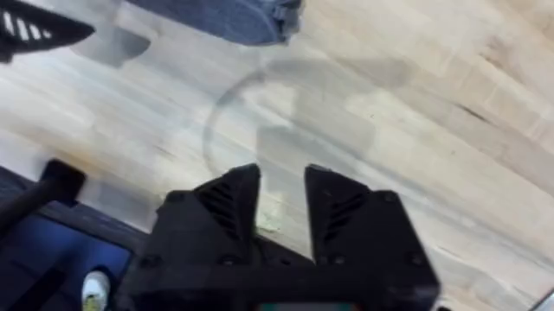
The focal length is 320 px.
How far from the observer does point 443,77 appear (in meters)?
0.381

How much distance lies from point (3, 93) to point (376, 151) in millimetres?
449

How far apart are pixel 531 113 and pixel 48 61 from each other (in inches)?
22.95

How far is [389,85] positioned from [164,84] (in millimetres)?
267

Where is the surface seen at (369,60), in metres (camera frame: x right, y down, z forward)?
(0.104, -0.106, 0.372)

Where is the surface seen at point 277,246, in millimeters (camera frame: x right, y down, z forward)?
(-5, 130, 430)

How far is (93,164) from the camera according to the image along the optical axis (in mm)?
394

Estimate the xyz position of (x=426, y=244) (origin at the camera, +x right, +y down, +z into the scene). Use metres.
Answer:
(0.204, 0.132, 0.443)

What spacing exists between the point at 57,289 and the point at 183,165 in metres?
1.434

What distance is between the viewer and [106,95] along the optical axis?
1.221 feet

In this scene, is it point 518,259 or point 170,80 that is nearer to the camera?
point 170,80

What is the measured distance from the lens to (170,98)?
1.233 feet

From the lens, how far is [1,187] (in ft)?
1.362

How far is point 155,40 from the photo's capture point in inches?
14.06

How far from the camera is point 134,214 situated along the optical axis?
0.414 metres

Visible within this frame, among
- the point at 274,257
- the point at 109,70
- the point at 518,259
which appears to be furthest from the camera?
the point at 518,259

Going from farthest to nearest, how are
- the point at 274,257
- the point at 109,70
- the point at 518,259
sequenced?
the point at 518,259 → the point at 274,257 → the point at 109,70

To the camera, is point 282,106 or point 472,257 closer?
point 282,106

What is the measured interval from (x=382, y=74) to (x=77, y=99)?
36.1cm

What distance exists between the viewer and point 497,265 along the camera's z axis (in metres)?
0.458

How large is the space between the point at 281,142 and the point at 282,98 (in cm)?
5.5

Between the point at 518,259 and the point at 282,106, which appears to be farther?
the point at 518,259

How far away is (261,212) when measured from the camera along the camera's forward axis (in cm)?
42.0
